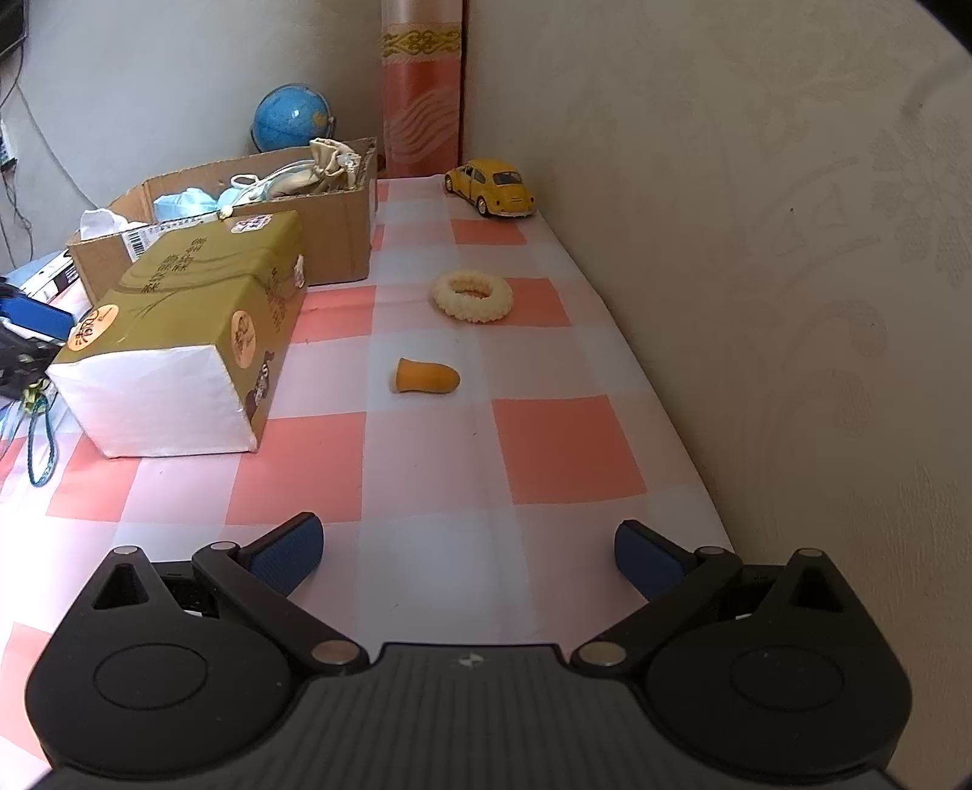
**Question:** One statement says the box near x=174, y=366 is right of the image centre; another says it is left. Which should be rejected, the first or the second?
**Answer:** the first

**Question:** Moving a pointer leftward across the image, is the fluffy cream scrunchie reached after the globe?
**Answer:** no

**Question:** Which vertical edge of the picture, right or left, is furthest from the box near x=174, y=366?
**Answer:** right

**Question:** If a visual-servo error is the fluffy cream scrunchie's pixel position minus the globe's, does the x part of that error point right or left?
**Answer:** right

**Question:** Using screen coordinates where y increases downward, is the dy needed to move a cursor from the globe to the fluffy cream scrunchie negative or positive?
**Answer:** positive

**Question:** Would `dist(the globe) > dist(the fluffy cream scrunchie)` evaluate to true, with dist measured from the camera?
**Answer:** yes

